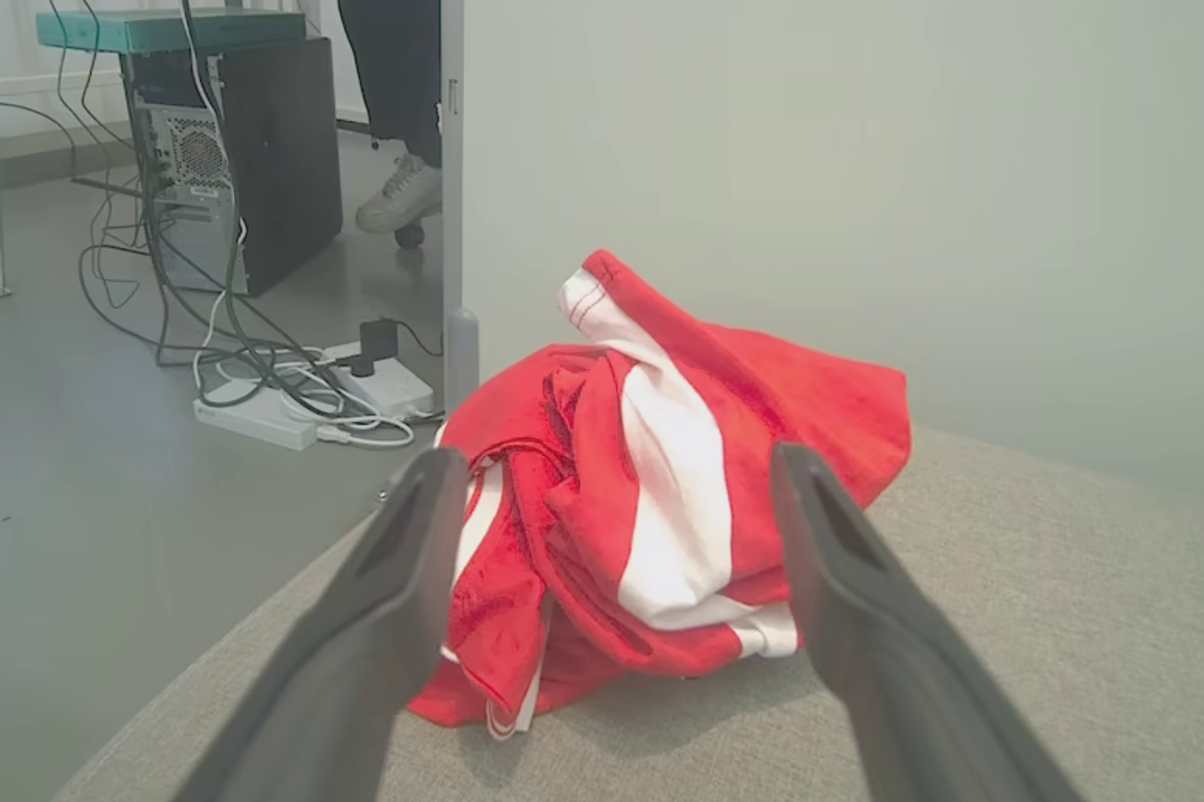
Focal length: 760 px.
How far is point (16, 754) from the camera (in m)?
0.663
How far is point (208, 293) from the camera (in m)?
1.542
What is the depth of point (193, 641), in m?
0.787
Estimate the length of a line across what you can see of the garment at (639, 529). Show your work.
Physical size ≈ 15.0 cm
Edge pixels: (570, 699), (722, 328)
Size in pixels = sqrt((722 - 570)^2 + (699 - 328)^2) = 401 px
